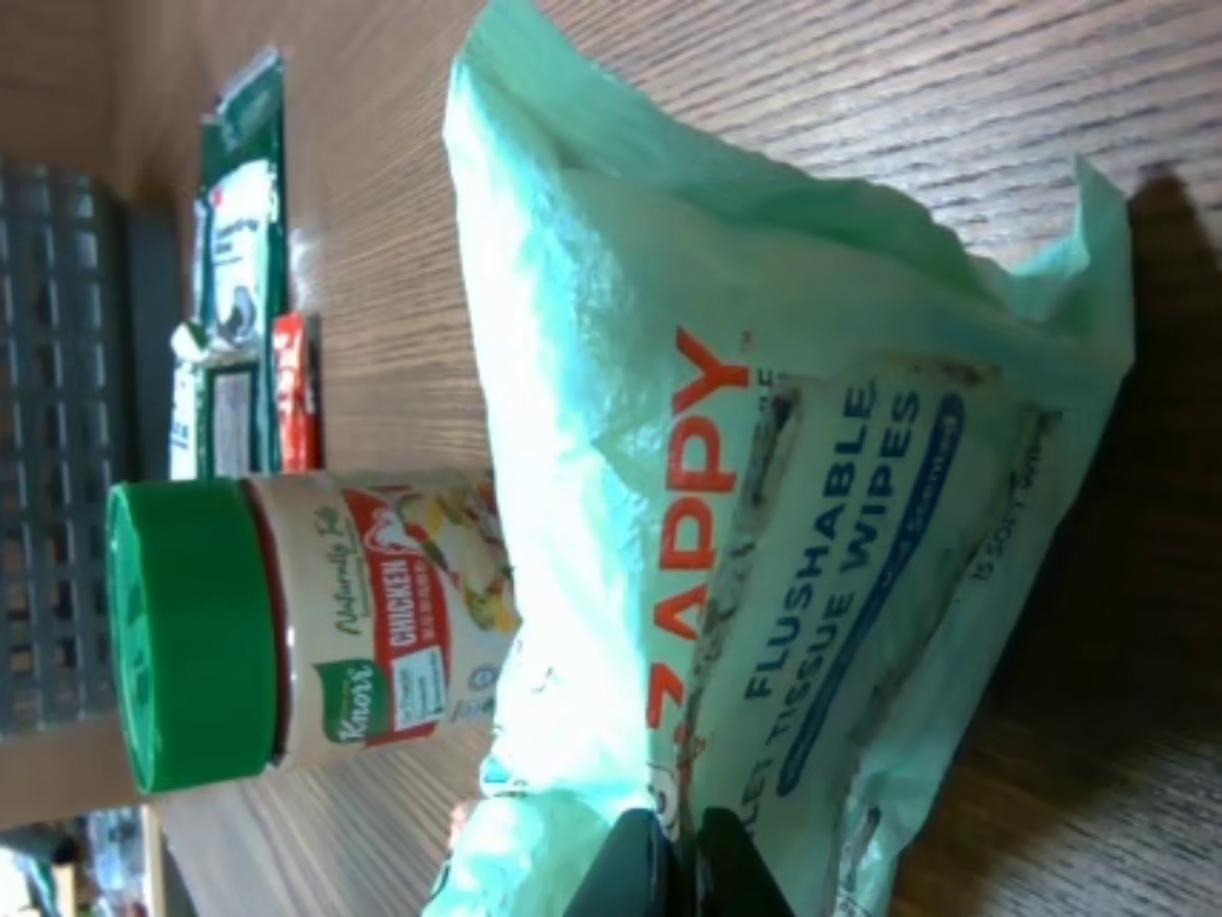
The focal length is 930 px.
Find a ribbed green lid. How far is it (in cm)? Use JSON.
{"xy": [187, 567], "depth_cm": 17.4}
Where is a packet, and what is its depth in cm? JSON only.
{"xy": [800, 398], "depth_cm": 8.0}
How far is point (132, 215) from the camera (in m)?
0.572
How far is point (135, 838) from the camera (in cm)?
180.3
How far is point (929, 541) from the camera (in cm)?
9.6
